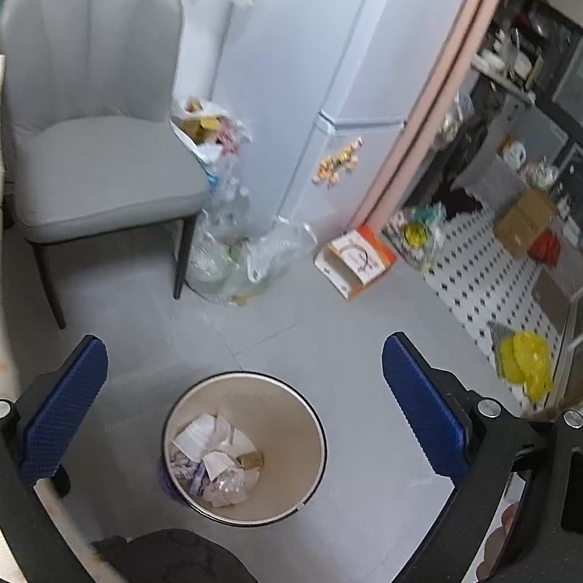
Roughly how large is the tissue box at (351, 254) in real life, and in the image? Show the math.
True size ≈ 21.4 cm
Opposite edges: (336, 238), (375, 281)
Size in the image = √((375 − 336)² + (281 − 238)²) = 58 px
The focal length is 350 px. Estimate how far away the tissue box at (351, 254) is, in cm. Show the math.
Distance from the camera = focal length × true size ÷ size in the image = 350 × 21.4 ÷ 58 = 129.1 cm
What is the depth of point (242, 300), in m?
1.076
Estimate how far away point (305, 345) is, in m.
1.053
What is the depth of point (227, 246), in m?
1.032
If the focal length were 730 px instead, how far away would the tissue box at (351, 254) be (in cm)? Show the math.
Distance from the camera = focal length × true size ÷ size in the image = 730 × 21.4 ÷ 58 = 269.3 cm
